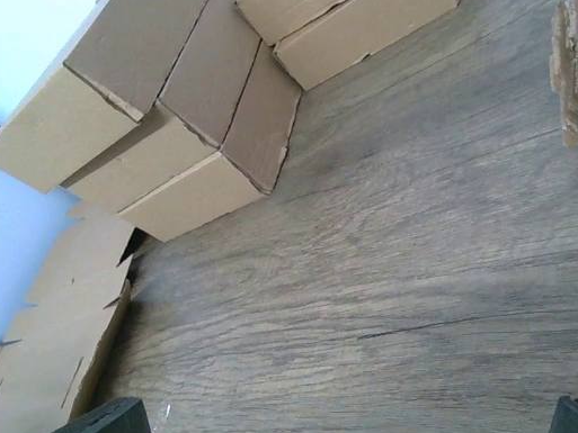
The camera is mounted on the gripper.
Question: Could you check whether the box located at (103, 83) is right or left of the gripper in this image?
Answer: left

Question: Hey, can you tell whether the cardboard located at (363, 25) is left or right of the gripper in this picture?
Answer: right

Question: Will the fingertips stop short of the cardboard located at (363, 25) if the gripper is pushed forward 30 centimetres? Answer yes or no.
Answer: yes

